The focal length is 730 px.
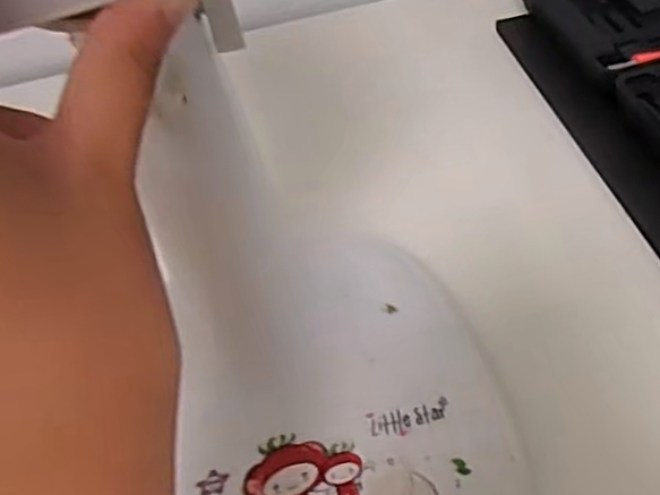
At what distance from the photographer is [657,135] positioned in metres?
0.43

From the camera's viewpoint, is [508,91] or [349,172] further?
[508,91]

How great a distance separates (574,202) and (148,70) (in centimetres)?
34.8

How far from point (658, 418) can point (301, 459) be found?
17.3cm

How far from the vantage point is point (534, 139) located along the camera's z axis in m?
0.51

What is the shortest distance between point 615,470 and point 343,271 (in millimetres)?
169

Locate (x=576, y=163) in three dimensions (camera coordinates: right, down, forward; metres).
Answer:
(0.170, -0.058, 0.483)

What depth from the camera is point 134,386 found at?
15.8cm

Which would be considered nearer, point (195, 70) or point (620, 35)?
point (195, 70)

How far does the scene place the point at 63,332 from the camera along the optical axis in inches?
5.85

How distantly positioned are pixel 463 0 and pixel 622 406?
429mm

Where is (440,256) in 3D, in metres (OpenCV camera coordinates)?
(0.068, 0.006, 0.437)

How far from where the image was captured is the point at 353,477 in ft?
1.01

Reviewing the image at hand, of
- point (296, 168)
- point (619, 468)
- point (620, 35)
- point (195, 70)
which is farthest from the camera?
point (620, 35)

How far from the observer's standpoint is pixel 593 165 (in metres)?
0.47

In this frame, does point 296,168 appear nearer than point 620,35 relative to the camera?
Yes

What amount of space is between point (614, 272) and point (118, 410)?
0.34m

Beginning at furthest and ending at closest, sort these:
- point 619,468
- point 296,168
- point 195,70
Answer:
point 296,168
point 619,468
point 195,70

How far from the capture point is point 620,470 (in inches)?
12.50

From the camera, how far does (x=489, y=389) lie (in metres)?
0.34

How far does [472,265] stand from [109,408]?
30.3 centimetres

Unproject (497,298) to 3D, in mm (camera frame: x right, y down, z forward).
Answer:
(97, 29, 411)

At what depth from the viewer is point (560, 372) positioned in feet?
1.18
